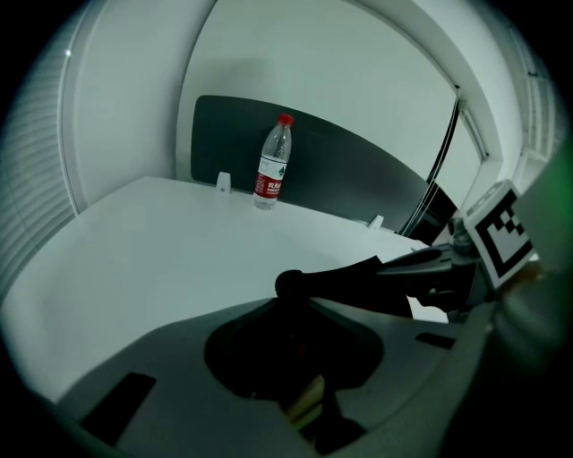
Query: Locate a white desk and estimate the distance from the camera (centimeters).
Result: (161,241), 17.6 centimetres
